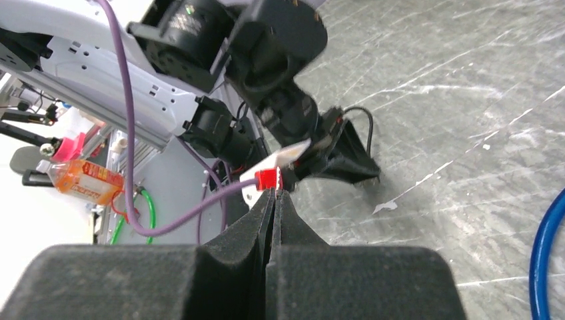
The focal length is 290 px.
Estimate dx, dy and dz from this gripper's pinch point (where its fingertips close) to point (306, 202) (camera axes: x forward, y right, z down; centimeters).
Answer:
(29.5, 3.5, 4.8)

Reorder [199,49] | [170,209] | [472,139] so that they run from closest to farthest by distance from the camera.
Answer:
[199,49] < [472,139] < [170,209]

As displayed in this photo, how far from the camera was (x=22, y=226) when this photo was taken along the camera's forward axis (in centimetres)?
238.0

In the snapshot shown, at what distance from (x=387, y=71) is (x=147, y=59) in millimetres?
355

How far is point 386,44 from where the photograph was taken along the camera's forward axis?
1.623 ft

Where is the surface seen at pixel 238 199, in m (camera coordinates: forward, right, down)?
(0.532, -0.090, 0.074)

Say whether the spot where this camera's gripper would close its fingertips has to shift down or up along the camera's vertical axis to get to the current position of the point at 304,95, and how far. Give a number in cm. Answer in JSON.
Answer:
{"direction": "up", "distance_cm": 8.6}

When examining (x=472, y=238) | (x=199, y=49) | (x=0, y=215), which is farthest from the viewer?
(x=0, y=215)

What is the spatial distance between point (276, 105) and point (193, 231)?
0.38 m

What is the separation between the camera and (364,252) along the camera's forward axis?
0.03 m

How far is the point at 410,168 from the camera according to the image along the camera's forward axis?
0.37m

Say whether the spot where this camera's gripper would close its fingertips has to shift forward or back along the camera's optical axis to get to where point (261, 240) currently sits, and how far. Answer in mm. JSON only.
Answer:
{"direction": "back", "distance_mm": 68}

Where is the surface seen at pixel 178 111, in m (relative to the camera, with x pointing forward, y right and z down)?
(0.443, -0.168, -0.073)

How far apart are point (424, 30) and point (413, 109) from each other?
0.15 m

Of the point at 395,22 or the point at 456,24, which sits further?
the point at 395,22

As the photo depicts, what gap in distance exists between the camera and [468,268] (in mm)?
289

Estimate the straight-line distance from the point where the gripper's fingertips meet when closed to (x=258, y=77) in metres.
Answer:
0.16

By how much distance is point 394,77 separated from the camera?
0.45 m

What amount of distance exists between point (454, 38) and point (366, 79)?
0.14 m

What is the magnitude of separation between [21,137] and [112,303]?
5.033 ft

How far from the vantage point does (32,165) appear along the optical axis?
8.422 ft

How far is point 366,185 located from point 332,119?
0.13 m

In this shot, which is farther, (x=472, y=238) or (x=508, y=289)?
(x=472, y=238)

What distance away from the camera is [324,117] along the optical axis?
310 mm

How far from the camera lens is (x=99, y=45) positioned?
11.47 inches

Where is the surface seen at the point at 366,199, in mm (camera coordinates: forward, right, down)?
(388, 106, 55)

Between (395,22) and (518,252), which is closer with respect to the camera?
(518,252)
